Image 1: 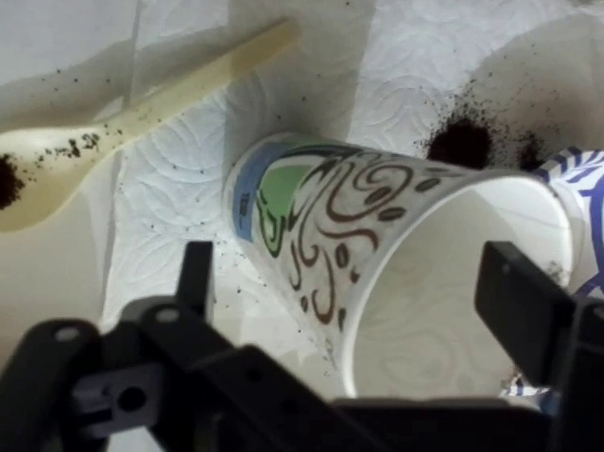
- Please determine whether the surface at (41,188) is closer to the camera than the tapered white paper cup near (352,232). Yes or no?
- no
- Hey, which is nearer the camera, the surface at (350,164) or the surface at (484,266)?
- the surface at (484,266)
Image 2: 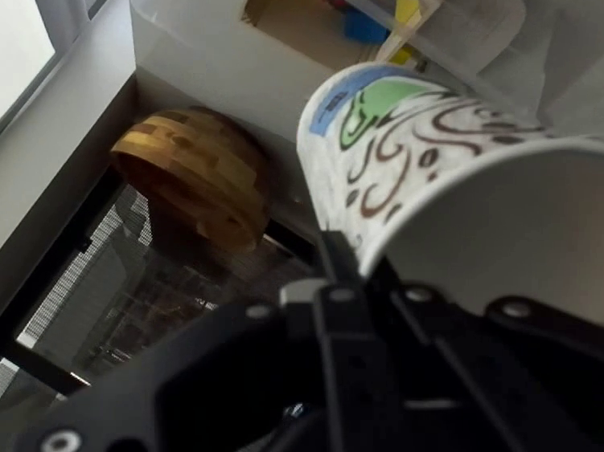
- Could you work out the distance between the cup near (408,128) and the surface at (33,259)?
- about 39 inches
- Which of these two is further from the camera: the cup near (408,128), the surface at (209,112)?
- the surface at (209,112)
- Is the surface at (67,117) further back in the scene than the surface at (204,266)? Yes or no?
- no
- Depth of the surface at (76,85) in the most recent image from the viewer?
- about 39 inches
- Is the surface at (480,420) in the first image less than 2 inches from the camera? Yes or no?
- no
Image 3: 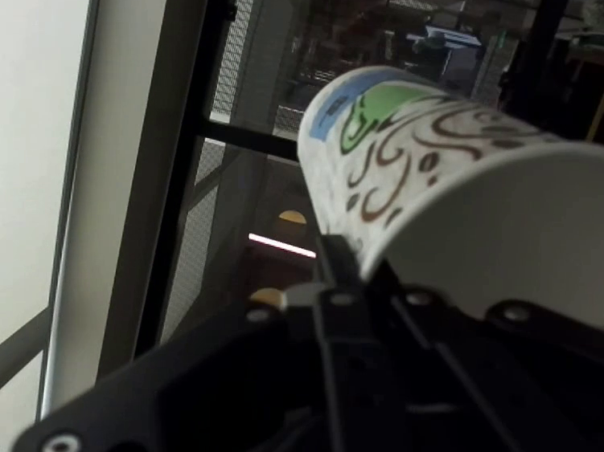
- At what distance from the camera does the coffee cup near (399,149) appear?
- about 6 inches
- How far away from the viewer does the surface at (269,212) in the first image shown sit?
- about 8 inches
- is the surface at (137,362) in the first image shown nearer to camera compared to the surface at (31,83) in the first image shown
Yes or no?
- yes
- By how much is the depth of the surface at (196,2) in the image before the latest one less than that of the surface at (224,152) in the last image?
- 31 inches
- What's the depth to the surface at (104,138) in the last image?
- about 39 inches
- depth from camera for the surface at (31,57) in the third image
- about 31 inches
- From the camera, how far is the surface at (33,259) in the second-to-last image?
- about 40 inches
